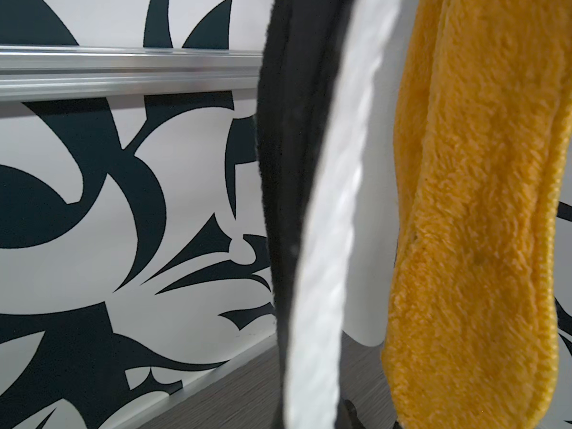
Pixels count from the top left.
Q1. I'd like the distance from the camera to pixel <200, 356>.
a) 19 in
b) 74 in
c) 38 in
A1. a) 19 in

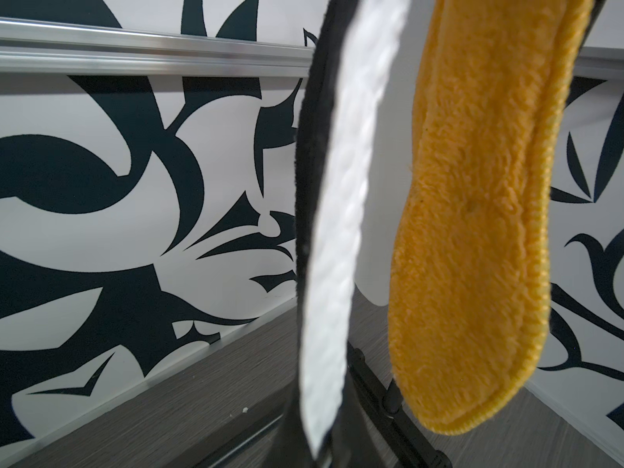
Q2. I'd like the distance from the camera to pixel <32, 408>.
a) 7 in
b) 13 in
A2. b) 13 in

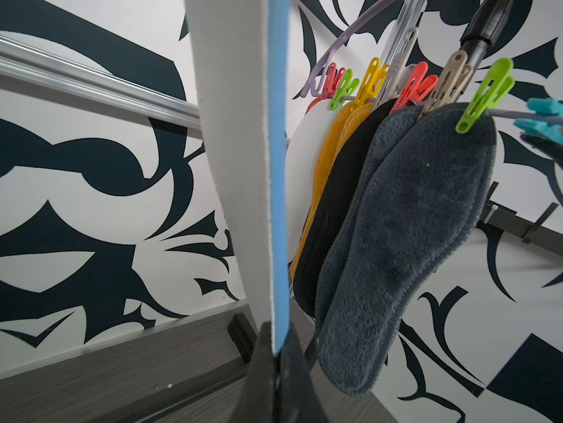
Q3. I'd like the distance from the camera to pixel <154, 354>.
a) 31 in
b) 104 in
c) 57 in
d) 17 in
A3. d) 17 in

